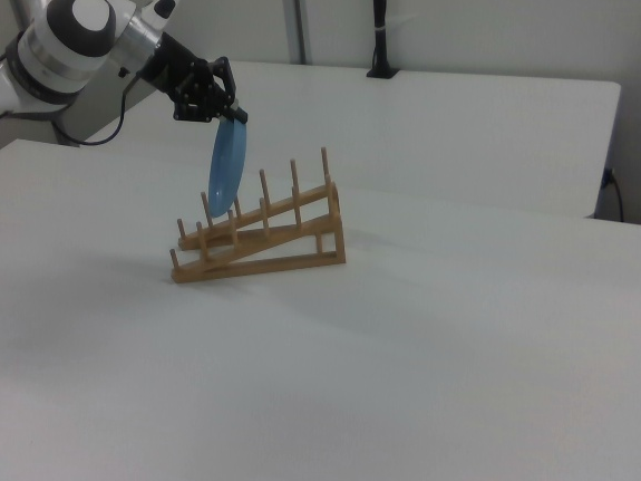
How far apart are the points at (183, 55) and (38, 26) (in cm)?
21.1
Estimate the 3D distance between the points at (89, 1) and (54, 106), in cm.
14.7
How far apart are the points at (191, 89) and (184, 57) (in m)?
0.06
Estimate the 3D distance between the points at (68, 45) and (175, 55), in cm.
17.8
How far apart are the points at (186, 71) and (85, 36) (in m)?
0.19
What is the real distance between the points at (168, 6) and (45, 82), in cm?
21.2
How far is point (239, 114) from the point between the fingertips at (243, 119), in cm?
1.9
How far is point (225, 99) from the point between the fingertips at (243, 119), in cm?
5.1
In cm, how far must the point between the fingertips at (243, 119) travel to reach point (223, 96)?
5.2
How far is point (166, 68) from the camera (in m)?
0.96
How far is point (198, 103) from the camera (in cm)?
102.4
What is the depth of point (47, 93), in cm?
87.8
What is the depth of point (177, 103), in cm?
104.0
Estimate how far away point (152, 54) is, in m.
0.96
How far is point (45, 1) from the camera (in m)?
0.85
